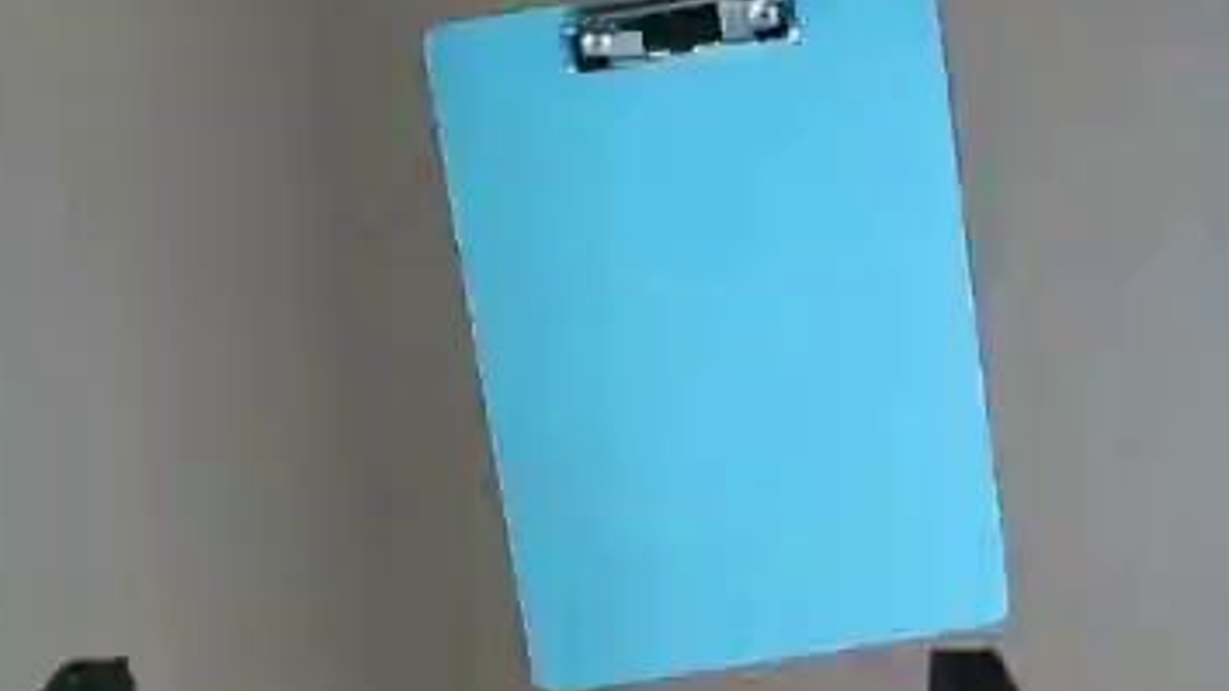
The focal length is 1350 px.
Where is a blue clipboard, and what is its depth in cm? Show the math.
Location: (703, 175)
Edge pixels: (480, 360), (970, 284)
Size in the image = √((970 - 480)² + (360 - 284)²) = 496 px
Actual size ≈ 22.0 cm
Depth = focal length · actual size / size in the image = 1350 · 22.0 / 496 = 59.9 cm
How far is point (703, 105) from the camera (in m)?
0.588
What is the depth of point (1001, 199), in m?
0.592
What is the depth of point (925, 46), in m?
0.588
